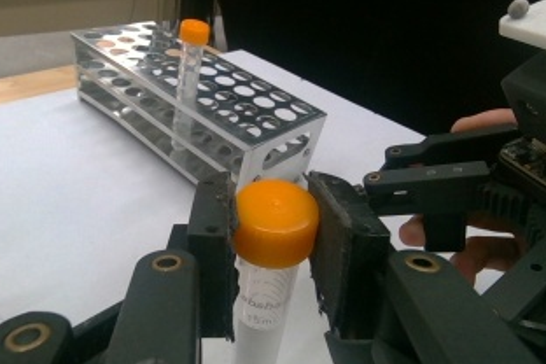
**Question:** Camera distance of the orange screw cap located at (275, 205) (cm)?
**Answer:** Around 9.3 centimetres.

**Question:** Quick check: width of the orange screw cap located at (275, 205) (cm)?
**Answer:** Probably around 1.8 centimetres.

